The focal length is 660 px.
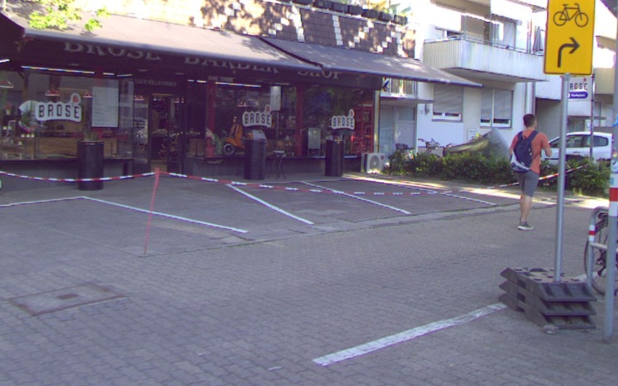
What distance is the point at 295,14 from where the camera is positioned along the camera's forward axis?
54.1 ft

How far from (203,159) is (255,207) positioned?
585cm

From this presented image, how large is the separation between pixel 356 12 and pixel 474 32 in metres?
6.62

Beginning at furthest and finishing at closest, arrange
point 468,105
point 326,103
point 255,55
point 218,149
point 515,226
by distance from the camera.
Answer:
1. point 468,105
2. point 326,103
3. point 218,149
4. point 255,55
5. point 515,226

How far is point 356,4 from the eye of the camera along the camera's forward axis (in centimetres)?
1799

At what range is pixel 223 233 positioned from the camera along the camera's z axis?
28.8 ft

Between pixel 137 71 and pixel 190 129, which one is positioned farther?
pixel 190 129

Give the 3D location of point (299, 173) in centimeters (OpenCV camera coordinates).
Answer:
(-27, -53, 1824)

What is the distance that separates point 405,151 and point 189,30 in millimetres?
9102

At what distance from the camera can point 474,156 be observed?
1865 centimetres

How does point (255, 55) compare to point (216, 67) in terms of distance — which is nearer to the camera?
point (255, 55)

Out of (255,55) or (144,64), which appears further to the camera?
(144,64)

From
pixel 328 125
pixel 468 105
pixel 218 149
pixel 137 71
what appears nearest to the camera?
pixel 137 71

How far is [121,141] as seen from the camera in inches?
608

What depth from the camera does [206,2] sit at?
47.4 feet

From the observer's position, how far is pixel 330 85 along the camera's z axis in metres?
22.1

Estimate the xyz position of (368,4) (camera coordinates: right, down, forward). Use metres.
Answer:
(1.90, -5.72, 20.73)

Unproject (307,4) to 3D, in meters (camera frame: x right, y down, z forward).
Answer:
(-0.04, -4.66, 16.68)

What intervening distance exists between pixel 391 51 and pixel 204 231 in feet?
38.6

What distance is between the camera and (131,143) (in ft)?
59.3

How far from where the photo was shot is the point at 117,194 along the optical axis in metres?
12.5

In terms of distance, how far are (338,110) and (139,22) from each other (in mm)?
10497

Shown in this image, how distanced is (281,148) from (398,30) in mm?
5340
